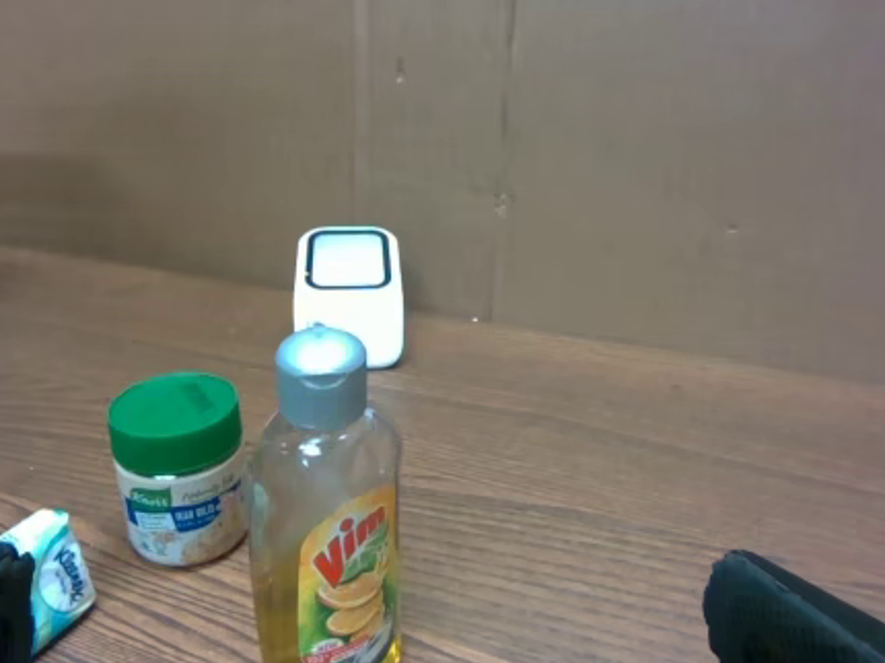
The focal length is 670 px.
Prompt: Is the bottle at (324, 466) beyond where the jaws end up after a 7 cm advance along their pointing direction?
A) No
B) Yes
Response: B)

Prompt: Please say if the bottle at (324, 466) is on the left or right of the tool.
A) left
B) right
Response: A)

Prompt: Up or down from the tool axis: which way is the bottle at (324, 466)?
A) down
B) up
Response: A)

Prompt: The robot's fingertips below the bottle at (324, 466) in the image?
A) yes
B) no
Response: A)

